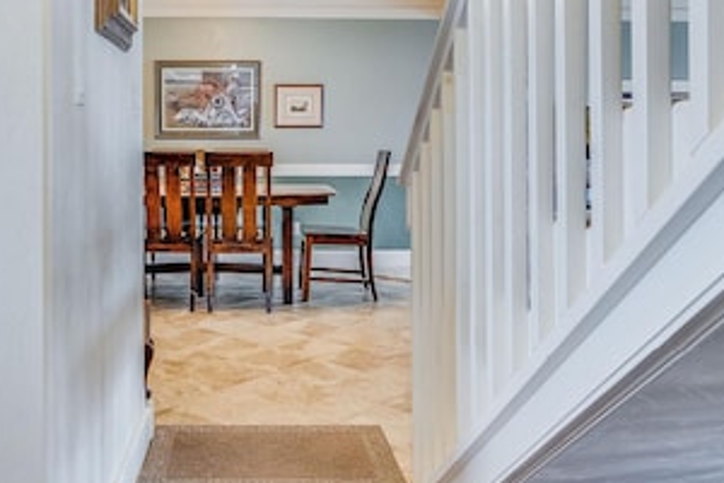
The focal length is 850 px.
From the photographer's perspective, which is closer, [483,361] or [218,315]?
[483,361]

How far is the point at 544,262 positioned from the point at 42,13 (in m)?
0.93

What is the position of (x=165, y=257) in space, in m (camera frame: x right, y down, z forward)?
(-1.52, 0.12, 6.45)

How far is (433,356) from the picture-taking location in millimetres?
2294

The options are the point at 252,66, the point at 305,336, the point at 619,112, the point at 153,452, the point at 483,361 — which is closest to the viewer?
the point at 619,112

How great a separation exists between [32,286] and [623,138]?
96 centimetres

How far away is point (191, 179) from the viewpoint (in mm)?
4751

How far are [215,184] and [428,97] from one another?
3462mm

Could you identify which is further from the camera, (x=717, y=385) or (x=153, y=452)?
(x=153, y=452)

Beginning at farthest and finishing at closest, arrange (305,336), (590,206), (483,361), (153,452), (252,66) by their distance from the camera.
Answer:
(252,66)
(305,336)
(153,452)
(483,361)
(590,206)

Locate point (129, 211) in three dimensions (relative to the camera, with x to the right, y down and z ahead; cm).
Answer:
(-67, -9, 238)

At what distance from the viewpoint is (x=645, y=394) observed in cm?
137

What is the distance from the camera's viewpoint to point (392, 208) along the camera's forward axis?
6.94 metres

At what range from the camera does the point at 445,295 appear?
2.13 m

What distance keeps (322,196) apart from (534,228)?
13.2ft

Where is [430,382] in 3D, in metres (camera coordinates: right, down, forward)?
(0.17, 0.37, 2.32)

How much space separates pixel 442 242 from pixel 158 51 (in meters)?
5.11

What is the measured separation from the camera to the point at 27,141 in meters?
1.37

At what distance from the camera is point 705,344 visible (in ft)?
3.90

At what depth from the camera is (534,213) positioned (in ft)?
4.69

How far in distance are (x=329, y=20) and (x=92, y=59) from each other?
16.9ft

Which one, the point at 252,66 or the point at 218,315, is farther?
the point at 252,66

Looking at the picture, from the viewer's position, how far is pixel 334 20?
6734 millimetres
